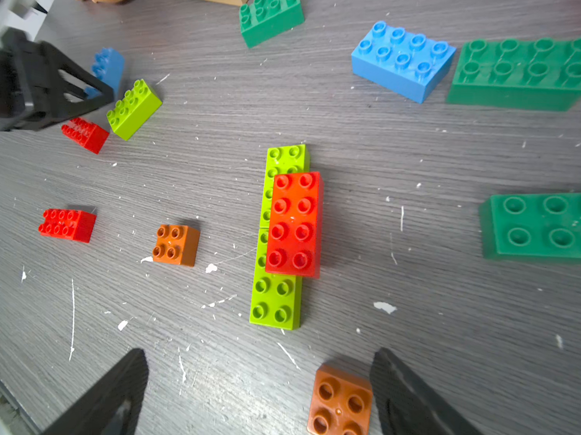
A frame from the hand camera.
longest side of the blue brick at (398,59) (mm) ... 64
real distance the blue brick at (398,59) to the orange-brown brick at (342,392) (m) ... 0.21
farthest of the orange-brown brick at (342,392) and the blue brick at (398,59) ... blue brick
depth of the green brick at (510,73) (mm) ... 154
